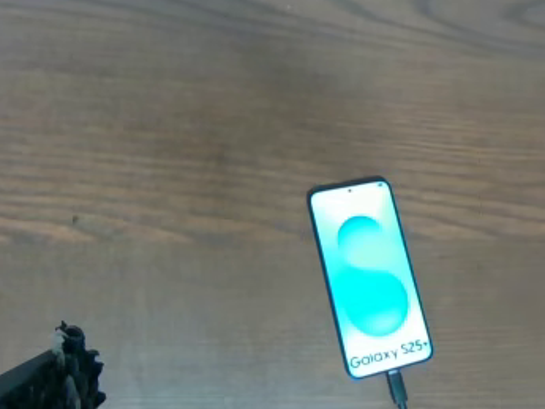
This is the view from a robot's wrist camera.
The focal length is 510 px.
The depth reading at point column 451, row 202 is 457 mm.
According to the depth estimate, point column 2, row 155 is 424 mm from the camera.
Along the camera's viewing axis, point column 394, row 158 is 462 mm out.
